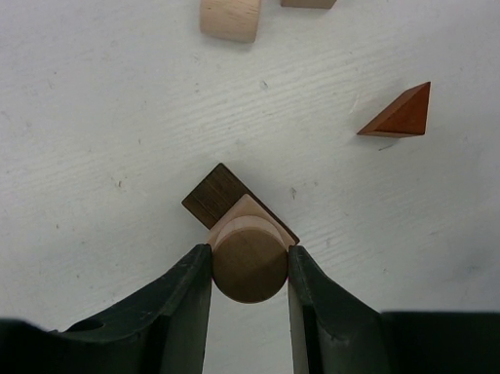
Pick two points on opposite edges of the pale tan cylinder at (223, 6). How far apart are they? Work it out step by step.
Real size ~ 3.0 cm
Endpoints: (201, 3), (260, 12)
Size in the image = sqrt((260 - 201)**2 + (12 - 3)**2) = 60 px
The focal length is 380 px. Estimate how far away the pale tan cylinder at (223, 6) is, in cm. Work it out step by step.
Distance from the camera = focal length * real size / size in the image = 380 * 3.0 / 60 = 19.0 cm
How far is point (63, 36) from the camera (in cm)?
20.7
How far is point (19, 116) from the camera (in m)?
0.21
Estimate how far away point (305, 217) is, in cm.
23.4
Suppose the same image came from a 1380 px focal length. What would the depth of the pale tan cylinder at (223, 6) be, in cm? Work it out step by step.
Distance from the camera = focal length * real size / size in the image = 1380 * 3.0 / 60 = 69.0 cm
